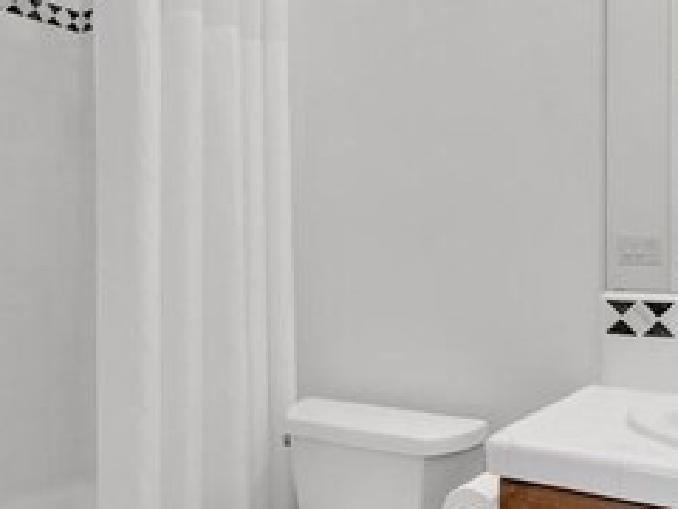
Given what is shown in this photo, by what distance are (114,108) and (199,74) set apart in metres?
0.21

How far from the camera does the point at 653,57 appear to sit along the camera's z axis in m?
1.57

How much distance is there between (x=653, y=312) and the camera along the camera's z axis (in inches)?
60.4

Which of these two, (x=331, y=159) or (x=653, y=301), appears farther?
(x=331, y=159)

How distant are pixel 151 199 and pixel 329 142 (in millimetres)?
514

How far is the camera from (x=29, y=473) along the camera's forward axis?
2245 mm

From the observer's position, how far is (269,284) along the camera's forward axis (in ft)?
6.39

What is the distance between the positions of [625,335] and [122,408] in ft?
3.47

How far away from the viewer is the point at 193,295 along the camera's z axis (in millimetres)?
1753

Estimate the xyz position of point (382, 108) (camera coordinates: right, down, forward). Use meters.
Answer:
(0.11, -0.35, 1.86)

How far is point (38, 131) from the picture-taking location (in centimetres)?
228

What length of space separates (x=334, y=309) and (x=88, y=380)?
925 mm

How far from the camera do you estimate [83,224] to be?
2.40 meters

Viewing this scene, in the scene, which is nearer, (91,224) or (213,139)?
(213,139)

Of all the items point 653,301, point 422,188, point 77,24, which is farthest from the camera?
point 77,24

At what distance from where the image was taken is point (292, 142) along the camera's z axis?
79.0 inches

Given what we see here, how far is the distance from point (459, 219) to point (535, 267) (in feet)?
0.68

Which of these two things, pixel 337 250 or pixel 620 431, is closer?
pixel 620 431

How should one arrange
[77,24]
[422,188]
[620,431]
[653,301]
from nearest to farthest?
[620,431], [653,301], [422,188], [77,24]

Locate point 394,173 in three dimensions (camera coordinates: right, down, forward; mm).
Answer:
(132, -195, 1848)

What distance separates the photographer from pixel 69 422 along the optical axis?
2.36m

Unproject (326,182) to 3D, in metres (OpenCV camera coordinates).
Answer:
(-0.03, -0.19, 1.95)

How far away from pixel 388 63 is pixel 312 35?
0.25 metres
